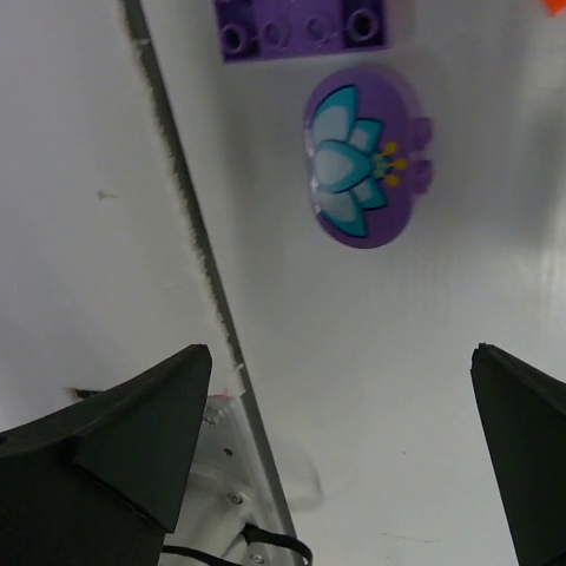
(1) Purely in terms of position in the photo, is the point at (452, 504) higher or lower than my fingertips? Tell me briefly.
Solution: The point at (452, 504) is lower in the photo.
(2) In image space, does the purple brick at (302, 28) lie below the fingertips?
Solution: No.
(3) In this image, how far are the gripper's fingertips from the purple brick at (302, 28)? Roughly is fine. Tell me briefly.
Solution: 4 inches from the fingertips.
